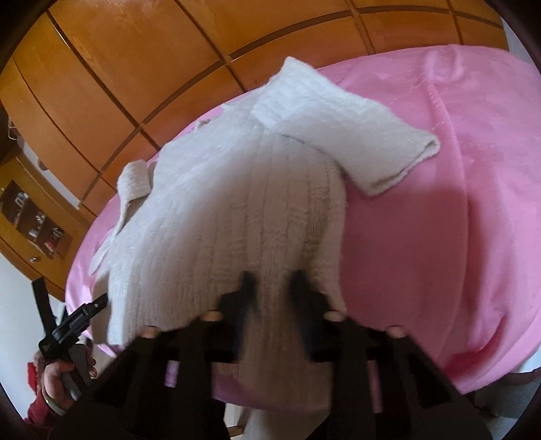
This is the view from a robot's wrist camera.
**Question:** Estimate depth: the point at column 333, row 152.
1: 5.9in 2: 3.4in 3: 2.0in
**Answer:** 1

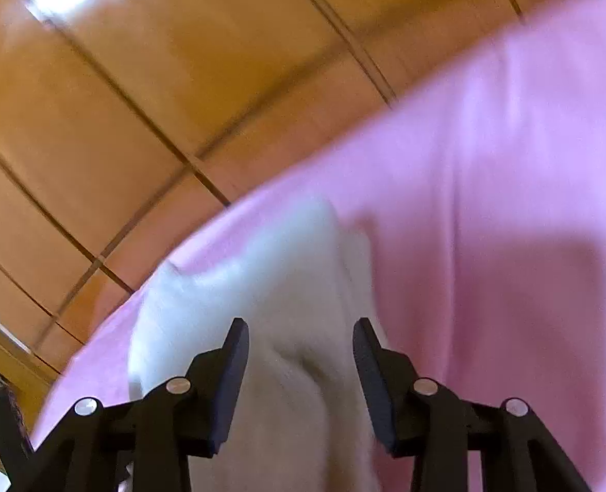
**Question:** Estimate depth: the point at column 51, row 112.
1: 30.8in 2: 18.5in 3: 11.1in 4: 6.7in
**Answer:** 2

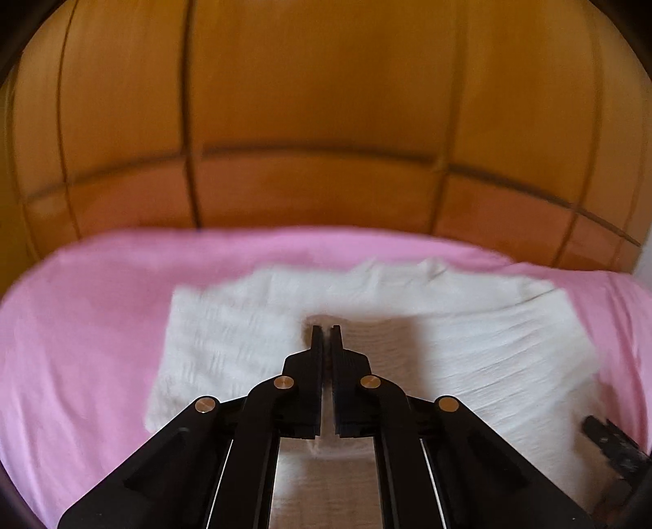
**Question:** Estimate depth: the point at column 163, row 103.
1: 23.6in 2: 11.1in 3: 50.2in
**Answer:** 2

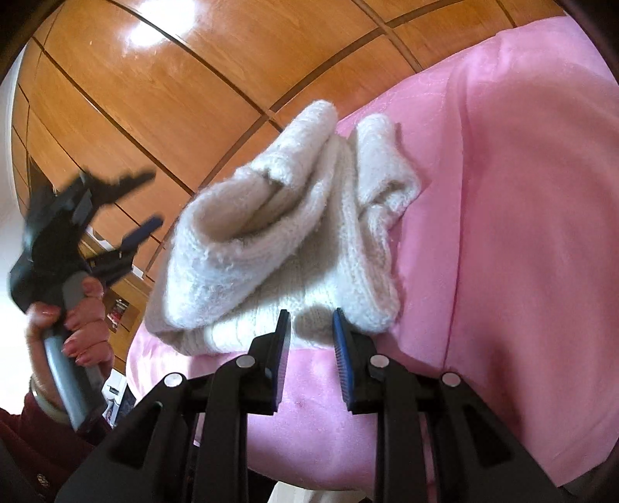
**Question:** Estimate depth: the point at column 498, row 321.
1: 11.2in 2: 2.5in 3: 1.2in 4: 5.3in
**Answer:** 2

